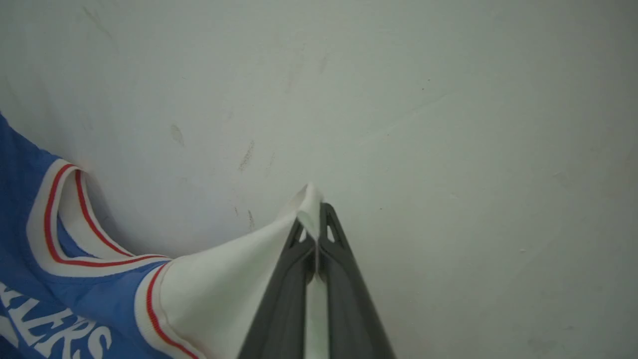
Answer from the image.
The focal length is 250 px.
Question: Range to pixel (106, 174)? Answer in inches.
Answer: 9.0 in

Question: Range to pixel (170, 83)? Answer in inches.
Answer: 7.2 in

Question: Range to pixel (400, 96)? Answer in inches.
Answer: 6.1 in

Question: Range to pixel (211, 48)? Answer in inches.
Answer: 6.6 in

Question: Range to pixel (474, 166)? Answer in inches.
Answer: 6.3 in

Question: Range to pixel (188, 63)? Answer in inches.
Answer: 6.9 in

